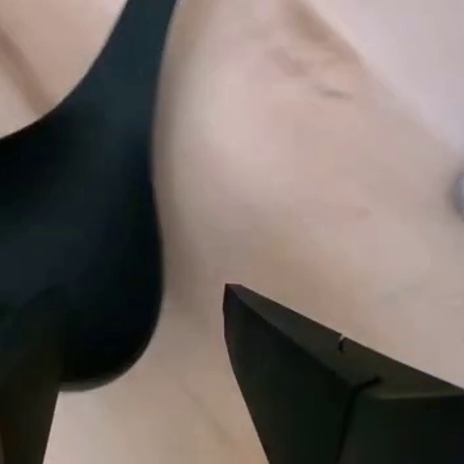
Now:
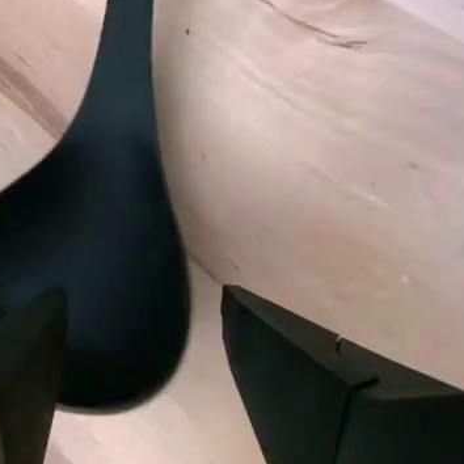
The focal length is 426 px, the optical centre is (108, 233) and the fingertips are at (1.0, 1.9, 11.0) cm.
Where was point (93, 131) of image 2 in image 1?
[87, 111]
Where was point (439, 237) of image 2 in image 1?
[370, 280]
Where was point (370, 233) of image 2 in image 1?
[315, 263]
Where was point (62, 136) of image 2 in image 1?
[52, 109]
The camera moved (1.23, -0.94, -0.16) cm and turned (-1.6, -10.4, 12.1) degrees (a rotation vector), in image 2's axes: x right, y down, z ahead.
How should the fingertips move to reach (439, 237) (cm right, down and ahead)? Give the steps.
In image 1: (370, 280)
Lens distortion: small
Corrected for the turn = (370, 280) rotated by (1.6, 10.4, -12.1) degrees = (494, 201)
Disparity in x = 494 - 439 = 55 px
Pixels from centre = 494 - 108 = 386 px
Depth = (focal length · move right - pixels from centre · move ahead) / disparity = (426 · 1.23 - 386 · (-0.16)) / 55 = (523.98 - (-61.76)) / 55 = 585.74 / 55 = 10.6 cm
Right of the camera = (x - centre x) · depth / focal length = (439 - 108) · 10.6 / 426 = 8.2 cm
Down from the camera = (y - centre y) · depth / focal length = (237 - 233) · 10.6 / 426 = 0.1 cm
From the fingertips = (right, down, depth) - fingertips = (8.2, 0.1, 10.6) - (1.0, 1.9, 11.0) = (7.2, -1.8, -0.4) cm
If I closed now, would that point be between the fingertips? no
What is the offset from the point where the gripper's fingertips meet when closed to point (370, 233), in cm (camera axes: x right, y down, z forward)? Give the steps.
In image 1: (315, 263)
Lens distortion: small
Corrected for the turn = (315, 263) rotated by (1.6, 10.4, -12.1) degrees = (421, 196)
Disparity in x = 421 - 370 = 51 px
Pixels from centre = 421 - 108 = 313 px
Depth = (focal length · move right - pixels from centre · move ahead) / disparity = (426 · 1.23 - 313 · (-0.16)) / 51 = (523.98 - (-50.08)) / 51 = 574.06 / 51 = 11.3 cm
Right of the camera = (x - centre x) · depth / focal length = (370 - 108) · 11.3 / 426 = 6.9 cm
Down from the camera = (y - centre y) · depth / focal length = (233 - 233) · 11.3 / 426 = 0.0 cm
From the fingertips = (right, down, depth) - fingertips = (6.9, 0.0, 11.3) - (1.0, 1.9, 11.0) = (5.9, -1.9, 0.3) cm
If I closed now, would that point be between the fingertips? no
